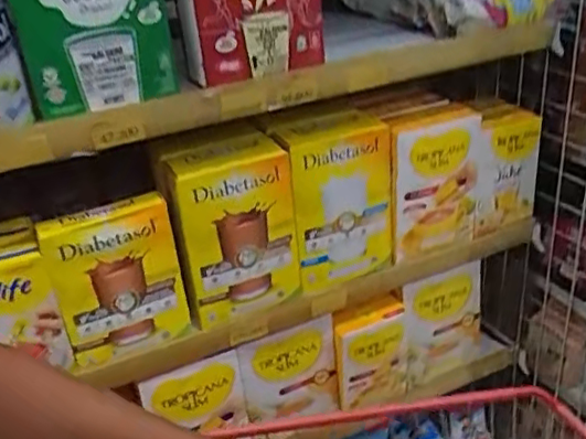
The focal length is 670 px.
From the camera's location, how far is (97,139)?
27.35 inches

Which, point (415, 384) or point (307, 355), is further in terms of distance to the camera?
point (415, 384)

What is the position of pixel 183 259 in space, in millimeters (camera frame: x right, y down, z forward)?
(-128, 47, 795)

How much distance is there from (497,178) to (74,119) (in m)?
0.58

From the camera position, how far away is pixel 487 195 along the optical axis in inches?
38.47

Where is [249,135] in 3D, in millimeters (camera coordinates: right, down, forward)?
(-53, -104, 826)

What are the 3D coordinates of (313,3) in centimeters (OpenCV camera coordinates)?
(2.4, -24.2, 75.4)

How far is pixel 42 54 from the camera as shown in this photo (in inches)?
25.91

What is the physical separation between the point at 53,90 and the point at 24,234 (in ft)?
0.56

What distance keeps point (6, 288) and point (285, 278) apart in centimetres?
32.2

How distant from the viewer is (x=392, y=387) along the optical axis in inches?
39.95

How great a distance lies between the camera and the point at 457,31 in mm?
822

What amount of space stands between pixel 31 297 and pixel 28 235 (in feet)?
0.23

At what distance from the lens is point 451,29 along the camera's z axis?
0.84 m

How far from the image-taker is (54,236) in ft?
2.35

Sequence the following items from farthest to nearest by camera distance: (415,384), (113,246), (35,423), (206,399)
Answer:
(415,384) > (206,399) > (113,246) > (35,423)

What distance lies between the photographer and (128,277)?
0.77 m

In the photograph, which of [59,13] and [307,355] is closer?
[59,13]

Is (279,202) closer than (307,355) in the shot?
Yes

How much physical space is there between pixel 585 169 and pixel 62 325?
717mm

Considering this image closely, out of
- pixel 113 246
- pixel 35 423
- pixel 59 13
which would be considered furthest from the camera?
pixel 113 246

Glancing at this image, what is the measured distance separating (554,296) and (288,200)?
52.4 centimetres

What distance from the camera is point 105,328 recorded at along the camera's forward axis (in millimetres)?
775
